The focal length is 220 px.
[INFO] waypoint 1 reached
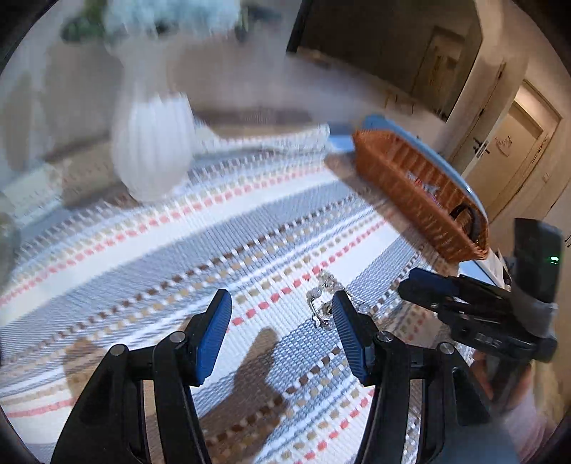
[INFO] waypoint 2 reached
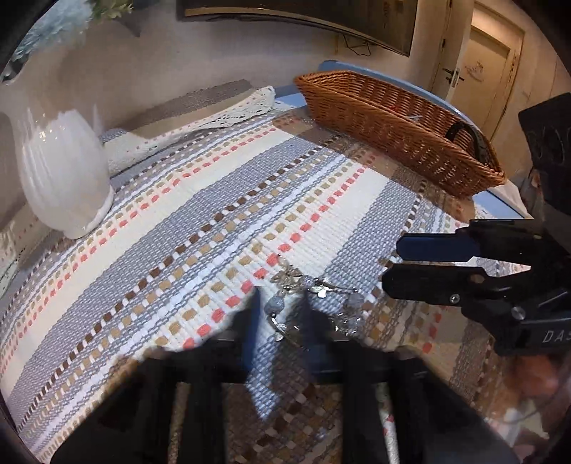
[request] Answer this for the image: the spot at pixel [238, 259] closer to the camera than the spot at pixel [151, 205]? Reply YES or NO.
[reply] YES
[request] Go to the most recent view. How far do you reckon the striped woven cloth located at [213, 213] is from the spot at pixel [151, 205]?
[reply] About 6.4 cm, straight-line.
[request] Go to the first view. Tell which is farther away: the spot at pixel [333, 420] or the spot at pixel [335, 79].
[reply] the spot at pixel [335, 79]
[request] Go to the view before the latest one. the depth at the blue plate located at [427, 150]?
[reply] It's roughly 39.9 cm from the lens.
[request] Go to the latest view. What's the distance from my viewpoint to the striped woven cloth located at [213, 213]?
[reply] Its depth is about 16.6 cm.
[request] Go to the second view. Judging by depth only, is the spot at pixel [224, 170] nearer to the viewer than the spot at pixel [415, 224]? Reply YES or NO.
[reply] NO
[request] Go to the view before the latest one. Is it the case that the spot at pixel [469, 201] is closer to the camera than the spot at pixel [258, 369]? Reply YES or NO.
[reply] NO
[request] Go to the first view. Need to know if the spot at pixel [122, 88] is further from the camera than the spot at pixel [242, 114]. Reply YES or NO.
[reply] NO
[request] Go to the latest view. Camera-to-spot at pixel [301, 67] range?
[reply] Somewhere near 39.3 cm.
